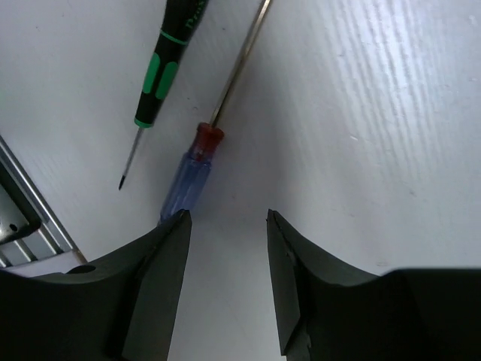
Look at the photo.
(1) After rotating the image 180 degrees, does the metal rail at x=39, y=197 appear to the left of the blue screwdriver at x=187, y=177?
Solution: No.
(2) If the photo were cut along a vertical line running between the metal rail at x=39, y=197 and the blue screwdriver at x=187, y=177, which piece would hold the metal rail at x=39, y=197, the left or right one?
Solution: Left.
(3) A crop window starts centred on the image; to bring it closer to the green screwdriver at x=161, y=71, should it slide left or right?
Solution: Left.
